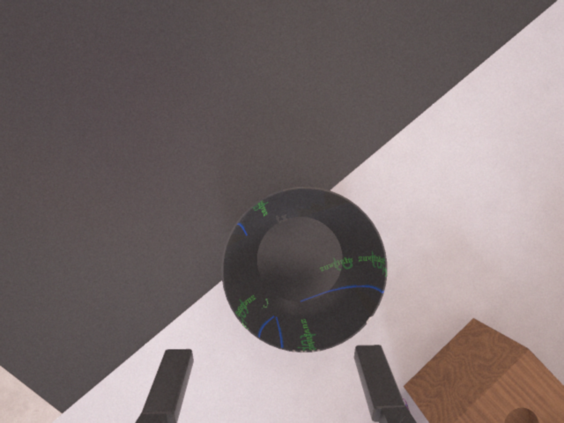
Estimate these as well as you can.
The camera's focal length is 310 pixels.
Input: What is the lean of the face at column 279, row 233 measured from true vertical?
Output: 90 deg.
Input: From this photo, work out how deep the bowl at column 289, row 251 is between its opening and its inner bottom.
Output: 3 centimeters.
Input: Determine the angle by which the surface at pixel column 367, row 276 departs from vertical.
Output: 24 deg.
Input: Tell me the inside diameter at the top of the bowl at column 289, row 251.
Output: 9 centimeters.
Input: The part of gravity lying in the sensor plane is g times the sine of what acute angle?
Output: 1 deg.
